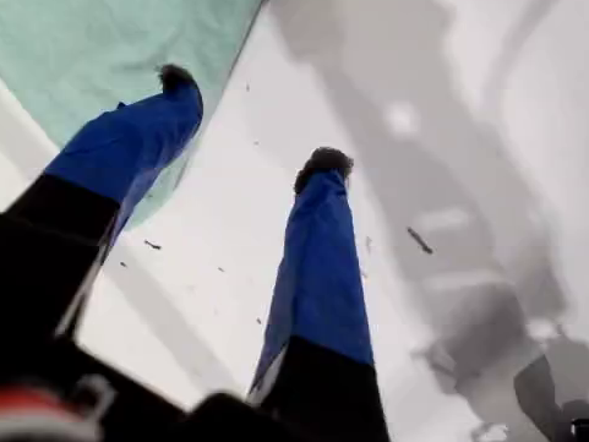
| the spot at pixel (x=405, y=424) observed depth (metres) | 0.31 |
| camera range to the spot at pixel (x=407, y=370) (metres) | 0.30 |
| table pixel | (x=546, y=97) |
